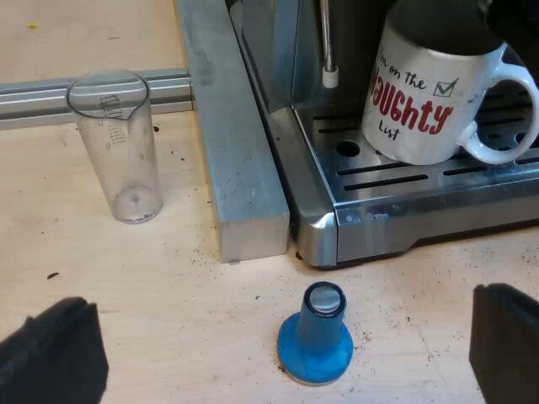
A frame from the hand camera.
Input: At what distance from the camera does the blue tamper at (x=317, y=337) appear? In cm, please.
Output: Roughly 30.5 cm.
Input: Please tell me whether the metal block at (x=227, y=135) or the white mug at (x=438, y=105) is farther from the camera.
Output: The metal block.
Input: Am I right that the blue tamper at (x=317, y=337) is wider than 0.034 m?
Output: Yep.
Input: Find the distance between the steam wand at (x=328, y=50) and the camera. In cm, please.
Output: Roughly 38.3 cm.
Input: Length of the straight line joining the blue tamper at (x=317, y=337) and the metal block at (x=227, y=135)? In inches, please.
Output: Roughly 7.0 in.
